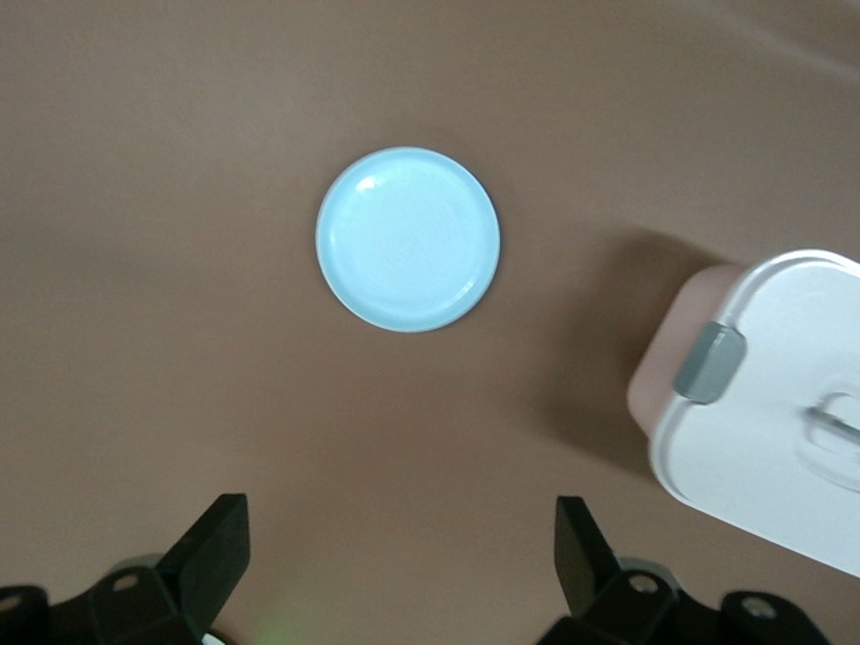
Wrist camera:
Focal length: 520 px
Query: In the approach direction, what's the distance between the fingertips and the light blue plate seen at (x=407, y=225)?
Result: 0.392 metres
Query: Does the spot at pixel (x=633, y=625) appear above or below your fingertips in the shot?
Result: below
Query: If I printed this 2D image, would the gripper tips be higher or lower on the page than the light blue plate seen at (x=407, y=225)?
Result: lower
